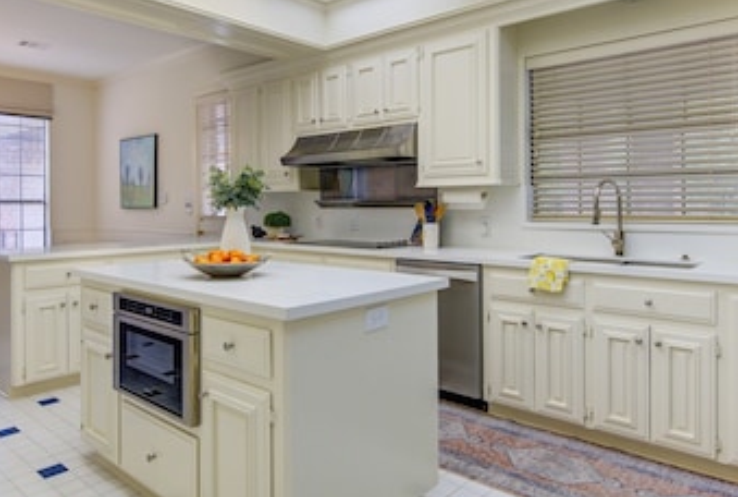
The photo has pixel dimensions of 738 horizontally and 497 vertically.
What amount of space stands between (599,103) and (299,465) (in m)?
2.85

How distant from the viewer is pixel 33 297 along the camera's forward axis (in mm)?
3511

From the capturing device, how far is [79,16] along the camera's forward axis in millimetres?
4355

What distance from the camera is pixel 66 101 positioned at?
678 cm

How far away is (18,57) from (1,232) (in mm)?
2141

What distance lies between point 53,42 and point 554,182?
4.81 meters

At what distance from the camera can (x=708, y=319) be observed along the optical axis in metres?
2.68

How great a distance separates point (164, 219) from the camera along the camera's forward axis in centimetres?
619

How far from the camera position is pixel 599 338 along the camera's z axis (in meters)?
2.97

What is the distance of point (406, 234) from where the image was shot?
4.44 metres

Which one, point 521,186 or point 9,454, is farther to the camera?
point 521,186

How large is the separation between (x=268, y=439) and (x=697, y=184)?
2.73 meters

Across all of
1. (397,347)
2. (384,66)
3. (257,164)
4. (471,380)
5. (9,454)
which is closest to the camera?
(397,347)

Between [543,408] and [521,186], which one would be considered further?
[521,186]

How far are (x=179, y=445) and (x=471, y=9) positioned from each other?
308cm

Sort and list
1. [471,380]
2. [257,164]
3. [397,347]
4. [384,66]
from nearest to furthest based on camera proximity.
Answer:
[397,347]
[471,380]
[384,66]
[257,164]

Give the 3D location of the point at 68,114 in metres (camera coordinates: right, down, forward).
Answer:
(-3.90, -1.75, 6.83)

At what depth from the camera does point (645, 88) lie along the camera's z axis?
3.35 metres

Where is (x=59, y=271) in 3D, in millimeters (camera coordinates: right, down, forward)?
(-2086, 144, 3630)

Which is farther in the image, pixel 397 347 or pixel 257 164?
pixel 257 164

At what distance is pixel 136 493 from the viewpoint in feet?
8.12

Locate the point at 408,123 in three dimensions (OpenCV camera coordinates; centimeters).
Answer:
(27, -92, 400)

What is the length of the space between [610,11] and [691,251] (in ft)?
4.86
